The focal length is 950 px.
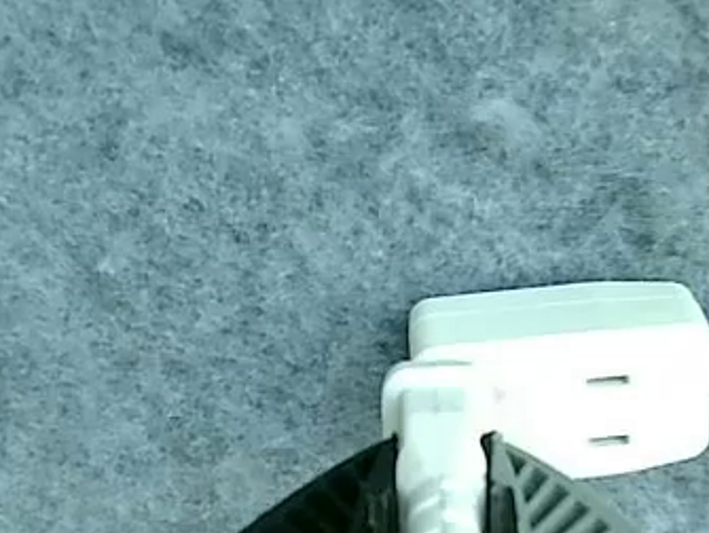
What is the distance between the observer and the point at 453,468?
12.2cm

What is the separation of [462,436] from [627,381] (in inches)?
1.24

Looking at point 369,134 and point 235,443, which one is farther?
point 235,443

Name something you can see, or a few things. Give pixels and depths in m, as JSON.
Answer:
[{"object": "white outlet block", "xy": [589, 369], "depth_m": 0.140}, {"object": "grey carpet", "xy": [94, 125], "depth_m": 0.161}, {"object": "white two-prong plug", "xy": [434, 407], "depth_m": 0.131}]

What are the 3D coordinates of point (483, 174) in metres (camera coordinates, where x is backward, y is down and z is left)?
(-0.160, -0.015, -0.022)

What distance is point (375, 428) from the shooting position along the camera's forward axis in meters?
0.177

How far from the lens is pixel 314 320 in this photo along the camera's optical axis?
170mm

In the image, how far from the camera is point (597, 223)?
161 millimetres

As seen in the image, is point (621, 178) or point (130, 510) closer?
point (621, 178)

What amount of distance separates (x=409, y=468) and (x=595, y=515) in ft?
0.087

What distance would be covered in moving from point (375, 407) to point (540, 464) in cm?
5.9

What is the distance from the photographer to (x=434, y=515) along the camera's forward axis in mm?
116

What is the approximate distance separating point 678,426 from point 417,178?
0.192ft

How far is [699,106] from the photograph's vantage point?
15.4 centimetres

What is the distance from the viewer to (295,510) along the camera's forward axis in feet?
0.374

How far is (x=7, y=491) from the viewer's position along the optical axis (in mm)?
186

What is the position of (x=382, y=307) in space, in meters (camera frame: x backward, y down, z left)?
(-0.169, 0.007, -0.005)
